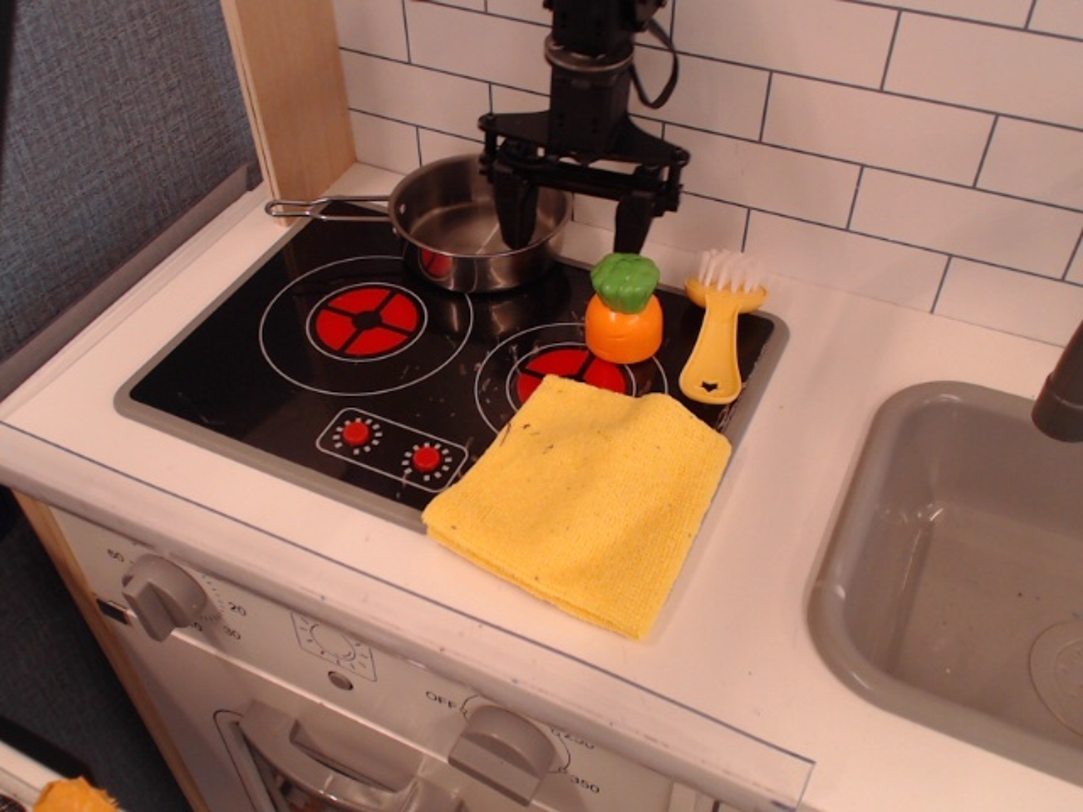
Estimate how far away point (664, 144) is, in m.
0.49
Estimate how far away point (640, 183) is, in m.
0.49
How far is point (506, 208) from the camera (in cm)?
51.2
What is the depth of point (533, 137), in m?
0.49
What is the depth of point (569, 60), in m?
0.45
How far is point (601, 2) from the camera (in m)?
0.43
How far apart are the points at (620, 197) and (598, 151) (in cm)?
2.6
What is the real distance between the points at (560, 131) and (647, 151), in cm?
4.2
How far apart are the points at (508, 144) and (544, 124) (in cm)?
2.0
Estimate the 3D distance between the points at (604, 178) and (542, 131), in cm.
3.7
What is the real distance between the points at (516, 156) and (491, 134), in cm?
1.6
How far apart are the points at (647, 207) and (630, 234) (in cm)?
1.9
